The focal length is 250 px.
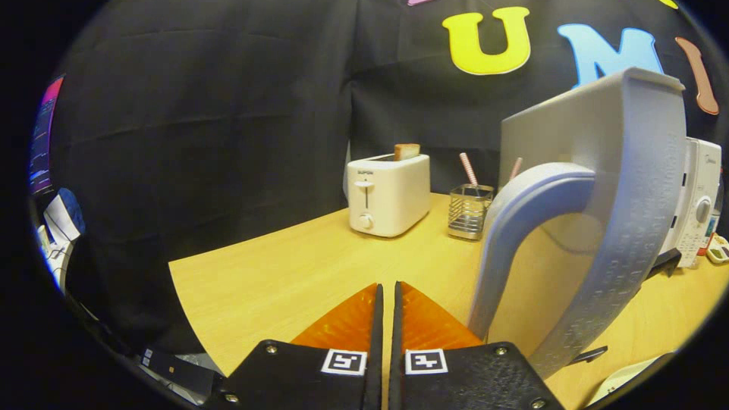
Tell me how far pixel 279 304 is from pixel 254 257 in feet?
0.537

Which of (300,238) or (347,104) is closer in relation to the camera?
(300,238)

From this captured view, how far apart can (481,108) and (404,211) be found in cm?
44.6

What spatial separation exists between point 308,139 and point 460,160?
1.777 feet

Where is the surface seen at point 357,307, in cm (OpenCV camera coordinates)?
(-0.5, 6.0, 11.8)

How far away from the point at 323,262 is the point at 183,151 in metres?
0.579

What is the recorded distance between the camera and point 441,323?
0.097 metres

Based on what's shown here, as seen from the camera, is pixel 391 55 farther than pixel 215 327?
Yes

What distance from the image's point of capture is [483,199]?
40.0 cm

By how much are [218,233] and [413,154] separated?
0.670m

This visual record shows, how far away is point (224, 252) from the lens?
43.8 centimetres

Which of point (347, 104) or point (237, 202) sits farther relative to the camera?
point (347, 104)

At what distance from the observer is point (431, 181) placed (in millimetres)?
808

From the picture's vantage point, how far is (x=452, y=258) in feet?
1.252

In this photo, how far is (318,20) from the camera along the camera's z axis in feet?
2.408

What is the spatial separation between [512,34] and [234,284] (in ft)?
3.137

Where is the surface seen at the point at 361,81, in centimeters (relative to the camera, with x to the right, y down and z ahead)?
(-2.5, -56.6, 88.4)

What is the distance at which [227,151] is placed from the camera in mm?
694

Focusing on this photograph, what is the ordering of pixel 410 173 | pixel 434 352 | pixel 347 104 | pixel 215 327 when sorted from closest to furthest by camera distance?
pixel 434 352
pixel 215 327
pixel 410 173
pixel 347 104

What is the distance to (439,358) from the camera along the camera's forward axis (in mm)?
66

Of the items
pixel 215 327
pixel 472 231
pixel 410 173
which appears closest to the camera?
pixel 215 327

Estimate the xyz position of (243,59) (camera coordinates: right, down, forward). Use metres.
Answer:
(-0.431, -0.544, 0.627)

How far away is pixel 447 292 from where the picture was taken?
297 mm
